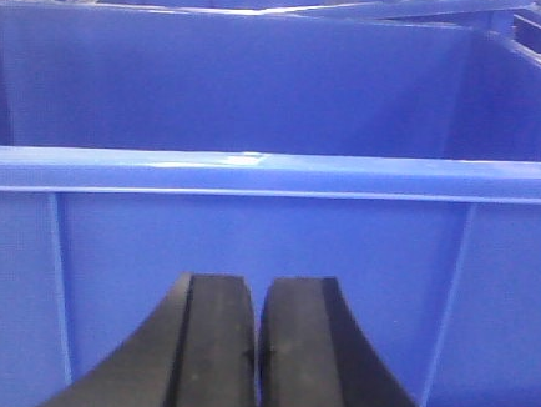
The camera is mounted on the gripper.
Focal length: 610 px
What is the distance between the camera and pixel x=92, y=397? about 7.6 cm
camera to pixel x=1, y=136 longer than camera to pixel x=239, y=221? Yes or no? yes
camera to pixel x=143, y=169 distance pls about 27.4 cm
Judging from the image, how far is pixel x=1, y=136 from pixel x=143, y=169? about 35.2 cm
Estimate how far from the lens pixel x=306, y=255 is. about 30.6 cm
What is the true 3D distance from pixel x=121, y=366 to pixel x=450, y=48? about 57.3 cm
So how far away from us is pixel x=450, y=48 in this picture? about 59.6 cm
